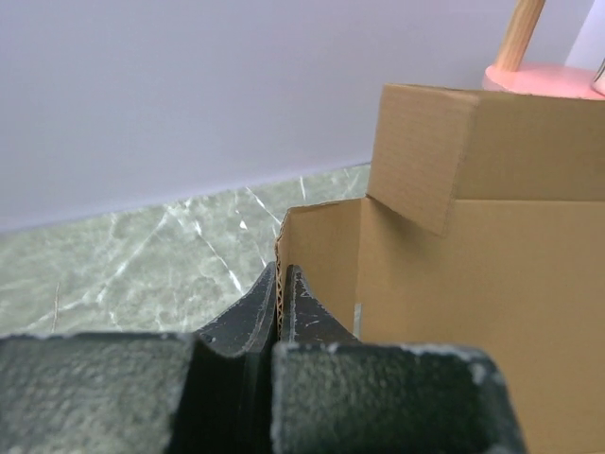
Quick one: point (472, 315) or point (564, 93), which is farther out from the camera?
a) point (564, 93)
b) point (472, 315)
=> a
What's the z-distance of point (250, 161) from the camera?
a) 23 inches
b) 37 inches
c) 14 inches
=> a
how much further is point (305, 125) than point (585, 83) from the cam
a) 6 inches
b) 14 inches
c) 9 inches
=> a
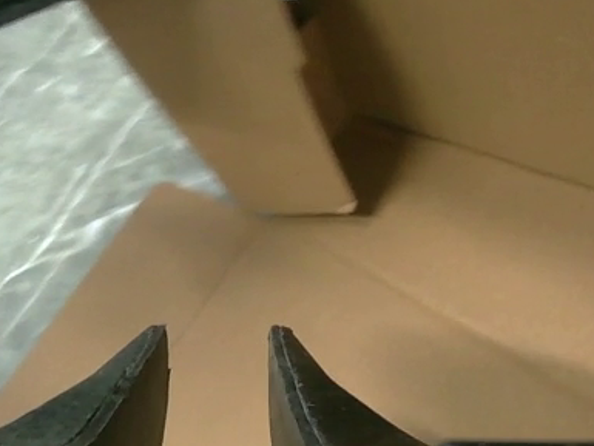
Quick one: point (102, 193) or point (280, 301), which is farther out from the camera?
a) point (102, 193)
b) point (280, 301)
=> a
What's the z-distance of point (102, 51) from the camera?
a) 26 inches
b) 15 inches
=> b
